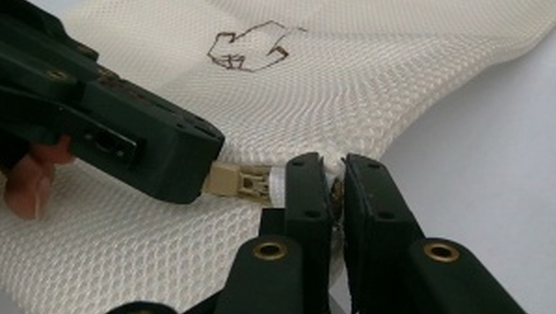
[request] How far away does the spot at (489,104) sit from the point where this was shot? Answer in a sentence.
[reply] The distance between the lens and the spot at (489,104) is 0.227 m.
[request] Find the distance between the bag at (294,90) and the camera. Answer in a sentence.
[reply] From the viewpoint of this photo, the bag at (294,90) is 0.220 m away.
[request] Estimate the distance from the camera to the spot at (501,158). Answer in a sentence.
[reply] The spot at (501,158) has a depth from the camera of 0.202 m.
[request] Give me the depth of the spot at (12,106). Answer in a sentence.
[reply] From where the picture was taken, the spot at (12,106) is about 0.109 m away.
